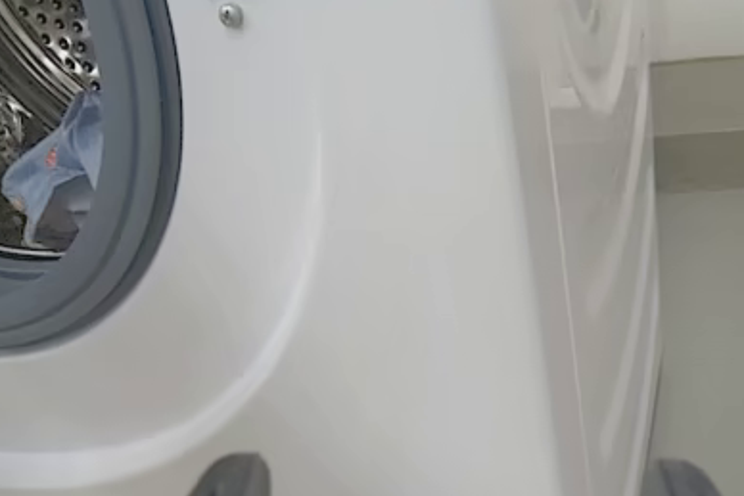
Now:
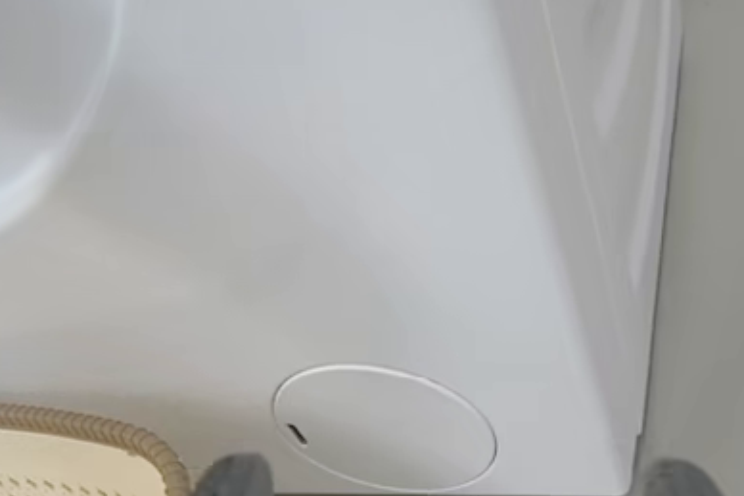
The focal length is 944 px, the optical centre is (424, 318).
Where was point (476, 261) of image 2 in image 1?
out of view
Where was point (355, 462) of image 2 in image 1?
out of view
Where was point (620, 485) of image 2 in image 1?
out of view
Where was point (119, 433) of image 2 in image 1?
out of view
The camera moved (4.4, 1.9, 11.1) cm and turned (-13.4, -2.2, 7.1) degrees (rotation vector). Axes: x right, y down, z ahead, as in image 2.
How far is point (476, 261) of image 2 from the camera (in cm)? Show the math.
Match in image 1: out of view, so can't triangulate
Depth: about 34.9 cm
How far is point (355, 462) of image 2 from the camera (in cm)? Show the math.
Match in image 1: out of view, so can't triangulate
Depth: about 49.2 cm
